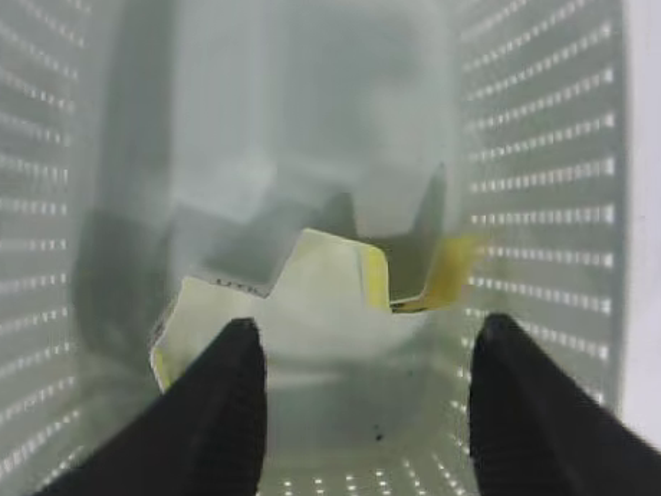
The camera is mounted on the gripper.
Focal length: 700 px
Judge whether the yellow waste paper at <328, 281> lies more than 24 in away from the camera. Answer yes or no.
No

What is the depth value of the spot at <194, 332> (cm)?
It's about 21.3 cm away.

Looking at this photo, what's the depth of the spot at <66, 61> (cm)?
Roughly 22.0 cm from the viewpoint.

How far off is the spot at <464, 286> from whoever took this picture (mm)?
Depth: 244 mm.

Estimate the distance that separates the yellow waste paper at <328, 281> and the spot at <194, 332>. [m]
Best guess: 0.054 m.

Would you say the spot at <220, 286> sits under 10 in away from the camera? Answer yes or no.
Yes

